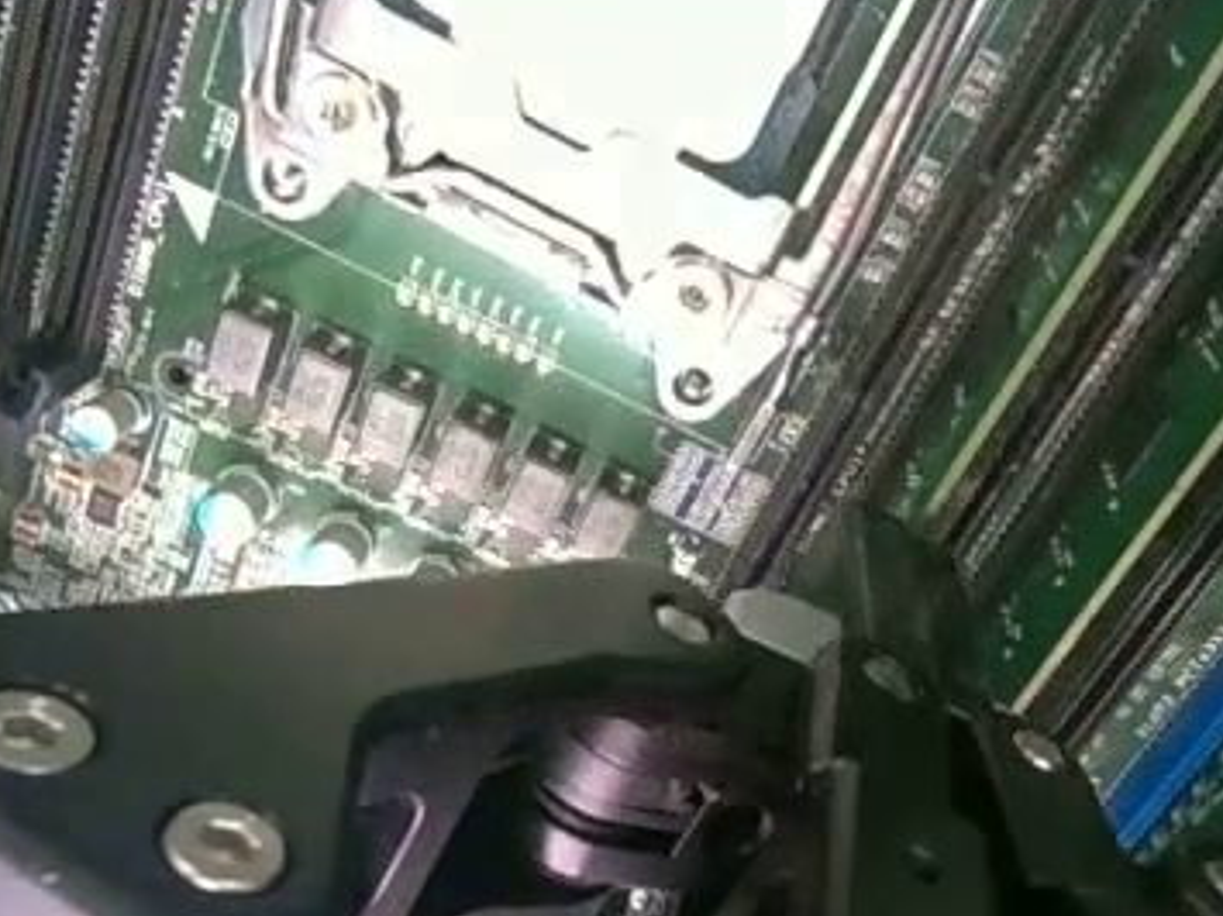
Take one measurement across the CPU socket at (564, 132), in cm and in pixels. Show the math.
True size: about 7.7 cm
Edge pixels: (246, 132), (890, 132)
Size in the image = 890 - 246 = 644 px
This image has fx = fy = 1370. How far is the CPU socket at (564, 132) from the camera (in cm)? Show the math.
Depth = focal length * true size / size in the image = 1370 * 7.7 / 644 = 16.4 cm
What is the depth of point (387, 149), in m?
0.161
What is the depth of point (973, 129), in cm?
15.9
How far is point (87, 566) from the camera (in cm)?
19.9
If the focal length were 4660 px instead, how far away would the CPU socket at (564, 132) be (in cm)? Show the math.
Depth = focal length * true size / size in the image = 4660 * 7.7 / 644 = 55.7 cm
